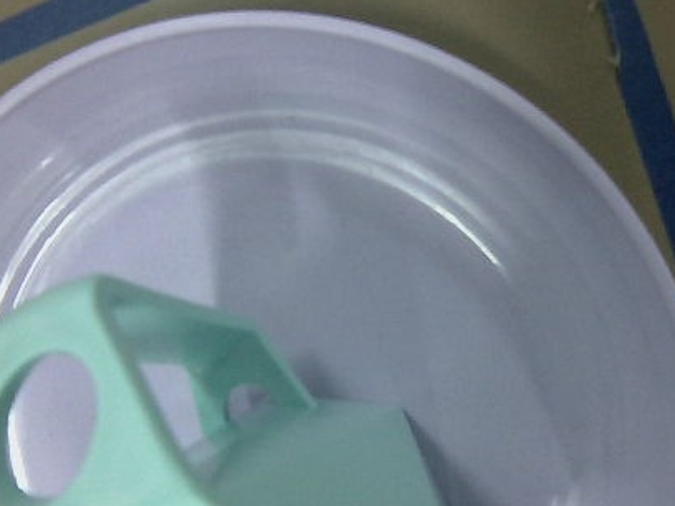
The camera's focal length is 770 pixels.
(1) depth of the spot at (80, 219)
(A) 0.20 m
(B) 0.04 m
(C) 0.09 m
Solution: (A) 0.20 m
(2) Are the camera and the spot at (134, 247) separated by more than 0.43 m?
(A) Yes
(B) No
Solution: (B) No
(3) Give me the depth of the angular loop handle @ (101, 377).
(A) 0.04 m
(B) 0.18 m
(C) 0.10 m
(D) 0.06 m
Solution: (C) 0.10 m
